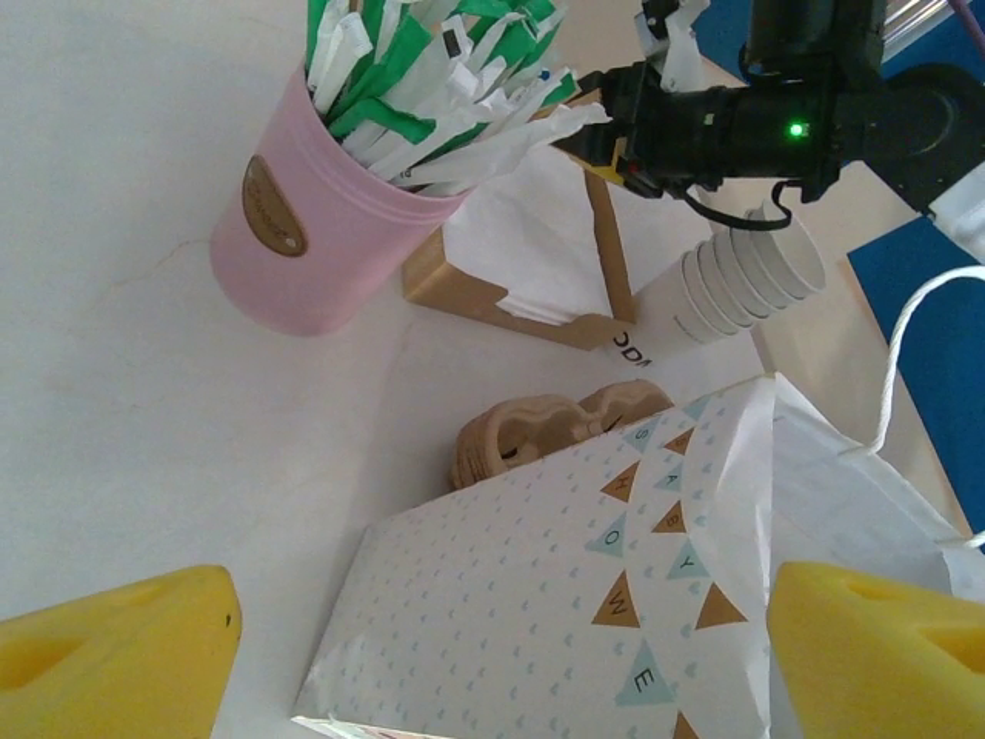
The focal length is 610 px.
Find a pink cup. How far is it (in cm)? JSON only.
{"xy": [313, 231], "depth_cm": 31.0}
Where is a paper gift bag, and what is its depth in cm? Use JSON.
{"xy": [576, 596], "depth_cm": 18.5}
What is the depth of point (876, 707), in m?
0.069
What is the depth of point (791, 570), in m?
0.087
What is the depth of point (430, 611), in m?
0.247
